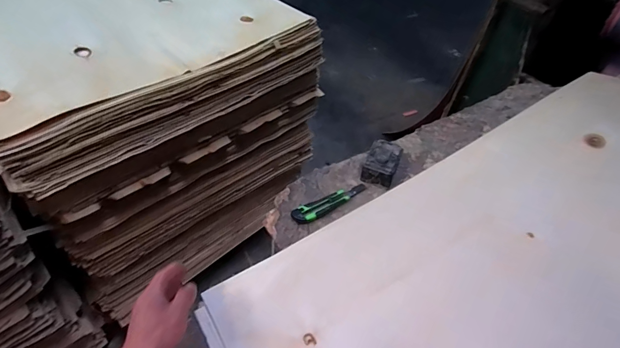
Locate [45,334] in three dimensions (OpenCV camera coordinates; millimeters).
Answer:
(-658, 400, 862)

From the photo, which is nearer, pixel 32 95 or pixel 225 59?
pixel 32 95

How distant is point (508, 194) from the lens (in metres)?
0.719

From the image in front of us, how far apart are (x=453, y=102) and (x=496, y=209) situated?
0.864m

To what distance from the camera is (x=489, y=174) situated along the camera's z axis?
75.1 cm

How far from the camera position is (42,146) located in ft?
2.233

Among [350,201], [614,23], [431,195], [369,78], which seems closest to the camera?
[431,195]

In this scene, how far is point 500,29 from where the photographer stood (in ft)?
3.899

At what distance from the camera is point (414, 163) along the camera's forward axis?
89.9 centimetres

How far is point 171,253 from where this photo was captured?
1.165m

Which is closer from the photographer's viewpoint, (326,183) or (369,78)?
(326,183)

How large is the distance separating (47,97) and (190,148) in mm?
322

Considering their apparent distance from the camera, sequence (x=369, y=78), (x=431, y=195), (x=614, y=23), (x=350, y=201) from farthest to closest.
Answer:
(x=369, y=78)
(x=614, y=23)
(x=350, y=201)
(x=431, y=195)

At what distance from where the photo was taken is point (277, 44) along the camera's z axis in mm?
957

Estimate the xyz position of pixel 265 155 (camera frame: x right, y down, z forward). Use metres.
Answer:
(-0.153, -0.062, 1.201)

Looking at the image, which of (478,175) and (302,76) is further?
(302,76)

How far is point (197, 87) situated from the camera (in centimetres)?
85.3

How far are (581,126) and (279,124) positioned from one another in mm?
819

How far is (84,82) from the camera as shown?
78.4 cm

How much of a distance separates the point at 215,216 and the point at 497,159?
0.888 m

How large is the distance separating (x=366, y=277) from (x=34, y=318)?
0.802 meters

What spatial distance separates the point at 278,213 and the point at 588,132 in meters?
0.754

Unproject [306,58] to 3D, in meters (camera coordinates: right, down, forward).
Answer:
(-0.011, -0.347, 1.037)
